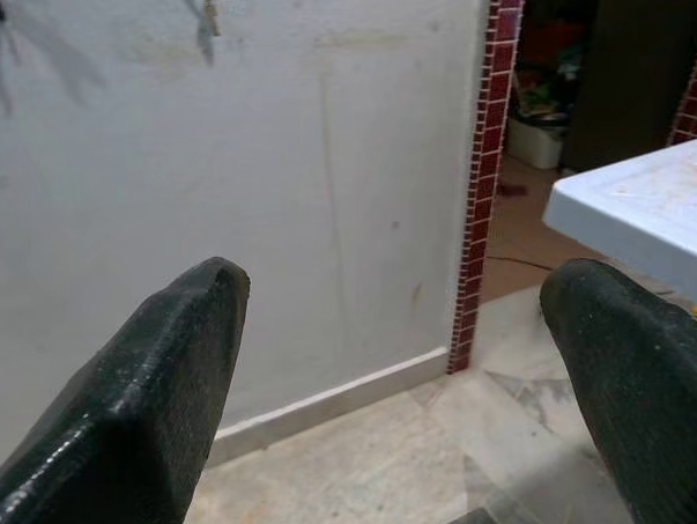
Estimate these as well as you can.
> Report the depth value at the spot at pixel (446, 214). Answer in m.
Estimated at 0.983 m.
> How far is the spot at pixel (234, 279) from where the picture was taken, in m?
The camera is 0.093 m from the spot at pixel (234, 279).
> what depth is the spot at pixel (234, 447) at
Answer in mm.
About 1026 mm from the camera.
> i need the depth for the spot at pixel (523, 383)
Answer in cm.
About 119.0 cm.
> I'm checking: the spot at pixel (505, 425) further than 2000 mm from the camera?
no
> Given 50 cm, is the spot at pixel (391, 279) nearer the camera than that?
no
